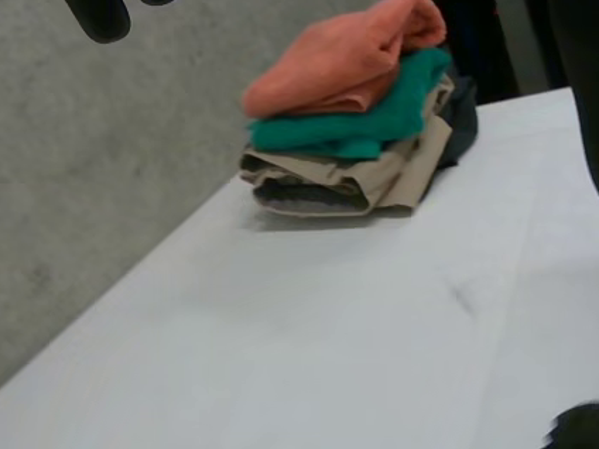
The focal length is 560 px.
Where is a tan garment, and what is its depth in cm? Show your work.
Location: (294, 185)
Opposite edges: (260, 204), (448, 136)
Span in the image = √((448 − 260)² + (204 − 136)²) = 200 px
Real span ≈ 23.1 cm
Depth = focal length × real span ÷ span in the image = 560 × 23.1 ÷ 200 = 64.7 cm
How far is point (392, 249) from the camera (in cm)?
53.3
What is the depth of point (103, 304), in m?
0.704
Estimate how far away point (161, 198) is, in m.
0.838
